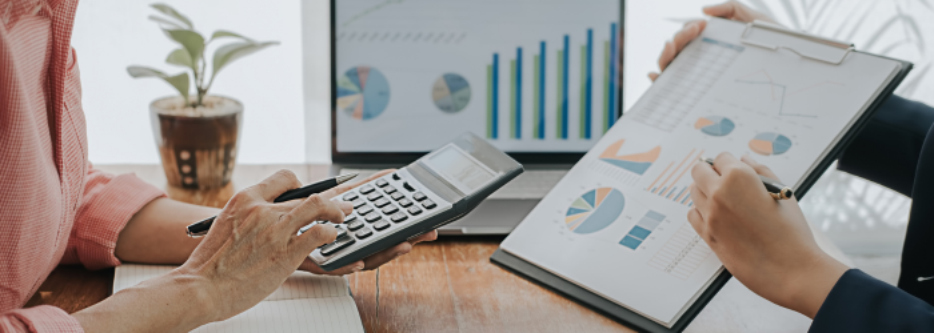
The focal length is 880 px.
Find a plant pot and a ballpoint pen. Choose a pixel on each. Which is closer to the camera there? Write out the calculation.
Plant pot: at (196, 140), depth ~ 89.7 cm
Ballpoint pen: at (283, 197), depth ~ 64.3 cm
Compare the depths: 64.3 < 89.7
Answer: ballpoint pen
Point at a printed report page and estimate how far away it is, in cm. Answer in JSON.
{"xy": [659, 152], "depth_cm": 72.7}
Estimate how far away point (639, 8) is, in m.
1.119
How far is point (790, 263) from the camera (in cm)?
59.8
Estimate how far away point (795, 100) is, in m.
0.701
